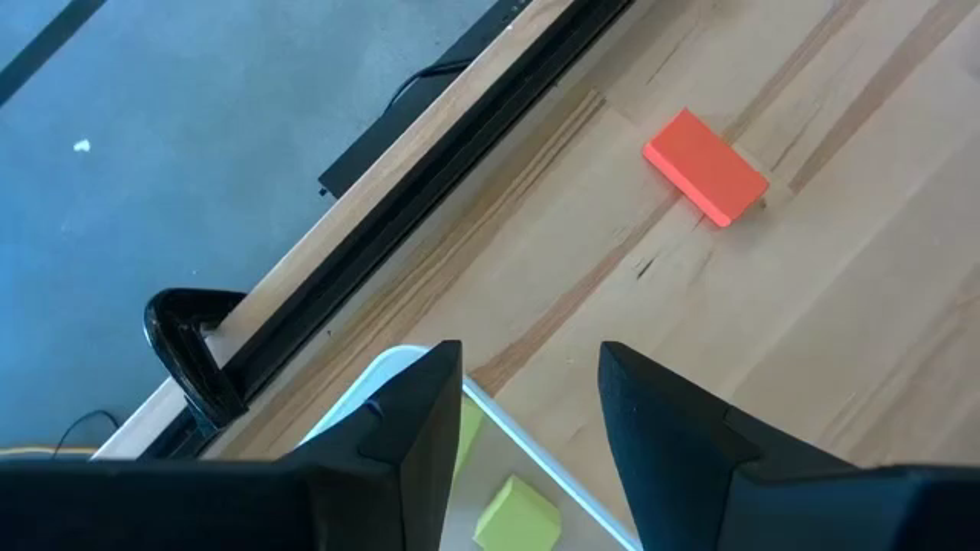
The span of the orange block from edge to edge is 1.3 in.
At its longest, the orange block measures roughly 2.3 in.
The scene depth at the orange block is 10.2 in.
